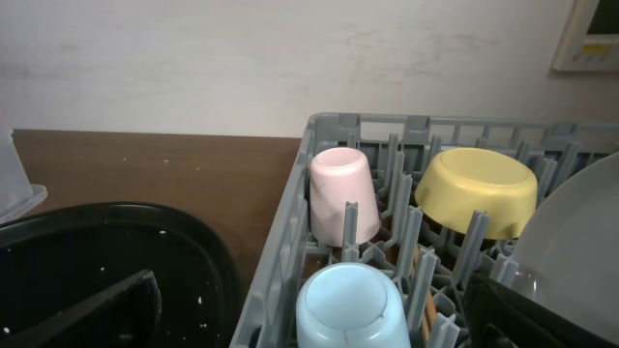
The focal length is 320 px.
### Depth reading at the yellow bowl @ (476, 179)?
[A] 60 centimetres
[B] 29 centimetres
[B]

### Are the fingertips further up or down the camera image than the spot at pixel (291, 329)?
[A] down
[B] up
[B]

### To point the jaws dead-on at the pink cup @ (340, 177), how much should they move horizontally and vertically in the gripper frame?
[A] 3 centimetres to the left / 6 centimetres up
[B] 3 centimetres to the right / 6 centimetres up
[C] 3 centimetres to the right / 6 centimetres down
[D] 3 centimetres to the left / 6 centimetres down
[C]

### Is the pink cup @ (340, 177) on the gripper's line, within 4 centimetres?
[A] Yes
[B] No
[B]

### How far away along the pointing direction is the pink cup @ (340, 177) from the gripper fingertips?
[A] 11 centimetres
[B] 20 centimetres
[B]

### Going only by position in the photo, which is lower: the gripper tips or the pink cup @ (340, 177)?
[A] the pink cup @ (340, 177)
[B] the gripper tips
[B]

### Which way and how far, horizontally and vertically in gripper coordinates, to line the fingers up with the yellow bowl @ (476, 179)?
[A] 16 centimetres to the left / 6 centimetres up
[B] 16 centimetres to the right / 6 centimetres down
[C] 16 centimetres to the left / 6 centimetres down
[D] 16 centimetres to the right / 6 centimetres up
[B]

